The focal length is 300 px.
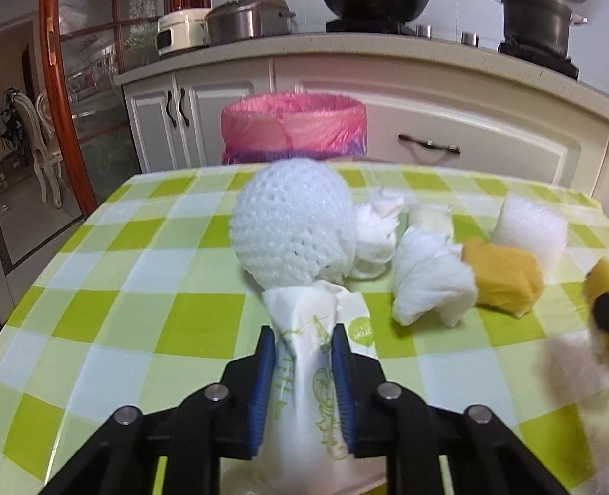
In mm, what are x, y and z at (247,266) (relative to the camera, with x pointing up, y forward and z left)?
(-11, 183, 35)

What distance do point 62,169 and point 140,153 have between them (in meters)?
1.446

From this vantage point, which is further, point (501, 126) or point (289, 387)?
point (501, 126)

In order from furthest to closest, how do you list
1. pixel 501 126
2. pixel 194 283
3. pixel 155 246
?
pixel 501 126
pixel 155 246
pixel 194 283

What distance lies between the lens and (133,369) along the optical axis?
0.526ft

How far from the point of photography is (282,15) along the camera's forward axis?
0.870 metres

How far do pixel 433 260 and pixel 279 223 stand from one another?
0.091m

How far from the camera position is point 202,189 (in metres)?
0.363

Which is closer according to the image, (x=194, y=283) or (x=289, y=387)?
(x=289, y=387)

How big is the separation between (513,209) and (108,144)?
4.851 feet

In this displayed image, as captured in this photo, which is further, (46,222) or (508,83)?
(46,222)

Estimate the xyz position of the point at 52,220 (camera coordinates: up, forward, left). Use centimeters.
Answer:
(22.8, 165.1, 186.9)

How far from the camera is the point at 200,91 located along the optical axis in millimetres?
755

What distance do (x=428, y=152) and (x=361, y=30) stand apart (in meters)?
0.405

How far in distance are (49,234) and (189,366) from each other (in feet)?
6.971

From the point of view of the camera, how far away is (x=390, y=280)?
0.729 feet

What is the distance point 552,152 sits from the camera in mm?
396

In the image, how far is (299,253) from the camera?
0.526ft

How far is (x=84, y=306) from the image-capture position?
20.4cm

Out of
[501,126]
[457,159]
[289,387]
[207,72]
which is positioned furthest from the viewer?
[207,72]

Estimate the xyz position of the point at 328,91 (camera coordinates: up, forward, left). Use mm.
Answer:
(338, 589, -51)

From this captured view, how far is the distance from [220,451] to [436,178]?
40.2cm

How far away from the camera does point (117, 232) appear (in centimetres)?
29.5
